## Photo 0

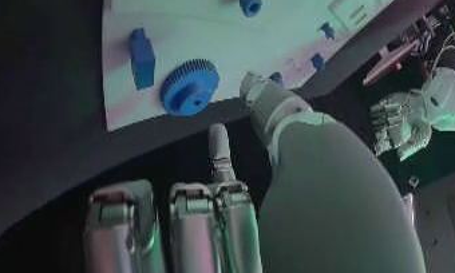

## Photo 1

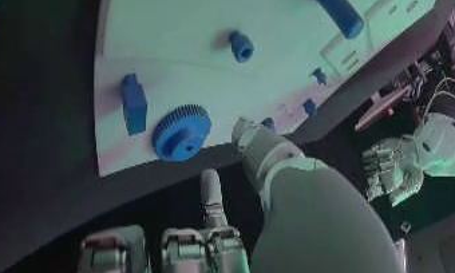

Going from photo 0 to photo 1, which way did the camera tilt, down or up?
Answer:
up
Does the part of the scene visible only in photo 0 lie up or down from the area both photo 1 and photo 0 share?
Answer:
down
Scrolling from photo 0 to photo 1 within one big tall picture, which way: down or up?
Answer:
up
